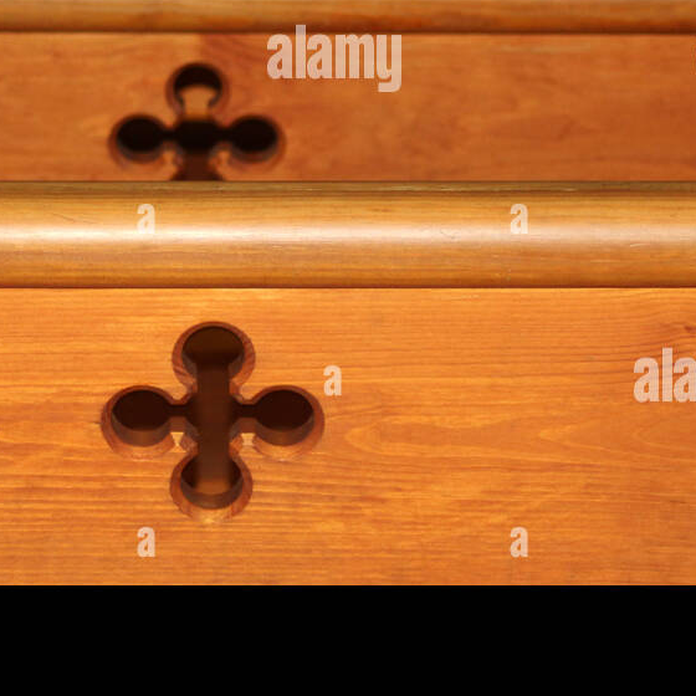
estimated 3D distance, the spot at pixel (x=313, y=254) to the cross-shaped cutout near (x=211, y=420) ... 0.13 m
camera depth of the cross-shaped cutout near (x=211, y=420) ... 1.31 m
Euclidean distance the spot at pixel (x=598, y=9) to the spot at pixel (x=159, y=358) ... 0.46 m
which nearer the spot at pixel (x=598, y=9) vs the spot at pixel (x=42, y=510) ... the spot at pixel (x=42, y=510)
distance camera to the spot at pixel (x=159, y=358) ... 1.26 m
